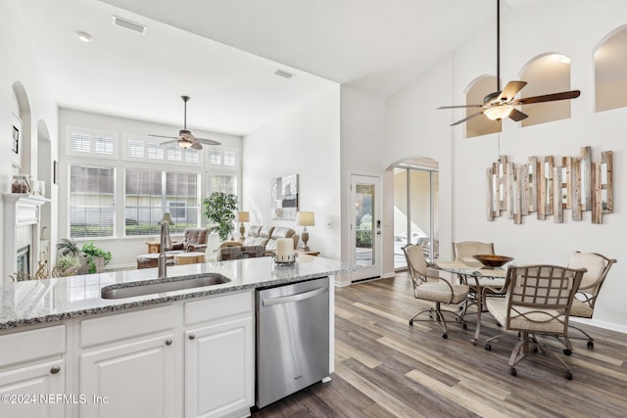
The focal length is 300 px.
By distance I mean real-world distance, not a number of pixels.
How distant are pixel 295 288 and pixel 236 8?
3412 millimetres

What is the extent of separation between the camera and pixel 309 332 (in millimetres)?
2230

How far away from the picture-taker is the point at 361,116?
5.93 m

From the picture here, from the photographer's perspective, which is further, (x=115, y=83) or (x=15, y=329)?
(x=115, y=83)

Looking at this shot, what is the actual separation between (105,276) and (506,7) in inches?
240

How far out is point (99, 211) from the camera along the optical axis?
711 centimetres

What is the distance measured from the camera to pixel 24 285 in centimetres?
182

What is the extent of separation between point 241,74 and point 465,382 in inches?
206

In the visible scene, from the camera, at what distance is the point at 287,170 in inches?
279

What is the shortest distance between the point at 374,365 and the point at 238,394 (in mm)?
1316

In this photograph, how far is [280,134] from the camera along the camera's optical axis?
7.37m

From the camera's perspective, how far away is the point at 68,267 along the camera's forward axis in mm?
5008

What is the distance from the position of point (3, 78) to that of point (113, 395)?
10.7 feet

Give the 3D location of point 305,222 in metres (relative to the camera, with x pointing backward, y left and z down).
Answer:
(-5.74, 0.16, 0.26)

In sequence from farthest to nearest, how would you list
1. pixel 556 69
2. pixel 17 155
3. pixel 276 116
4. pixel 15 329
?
pixel 276 116 > pixel 556 69 > pixel 17 155 > pixel 15 329

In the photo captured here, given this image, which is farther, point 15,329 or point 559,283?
point 559,283

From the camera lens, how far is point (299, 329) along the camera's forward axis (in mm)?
2170

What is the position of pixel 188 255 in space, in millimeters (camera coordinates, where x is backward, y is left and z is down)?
(-6059, 2488, 917)

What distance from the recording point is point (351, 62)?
498 centimetres

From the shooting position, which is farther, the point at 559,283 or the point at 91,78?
the point at 91,78

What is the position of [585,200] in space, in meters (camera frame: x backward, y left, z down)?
(-3.81, -3.41, -0.11)

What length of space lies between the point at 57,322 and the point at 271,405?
1472mm

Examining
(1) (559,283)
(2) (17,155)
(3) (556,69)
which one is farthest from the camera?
(3) (556,69)
